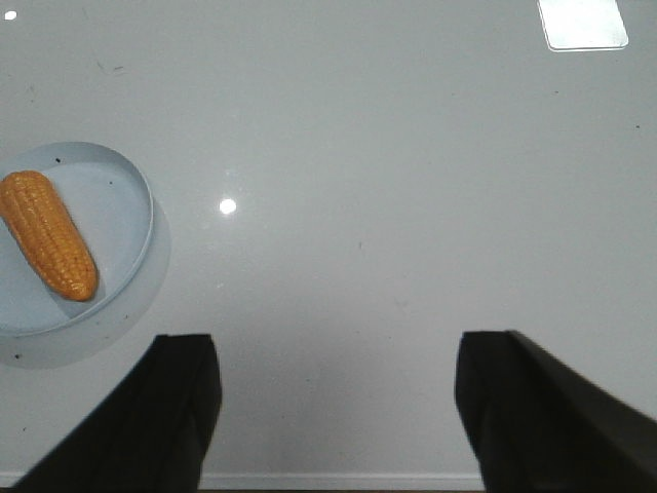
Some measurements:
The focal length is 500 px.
distance from camera to point (206, 383) (centimetres) = 10
point (513, 435) vs point (496, 19) nearer camera = point (513, 435)
deeper object, point (458, 298) vs point (225, 81) = point (225, 81)
Distance (point (290, 283), point (458, 298)) (centimetres) = 14
distance camera to point (167, 24) (centimetres) = 56
point (290, 283) distance to camera (centimetres) = 42
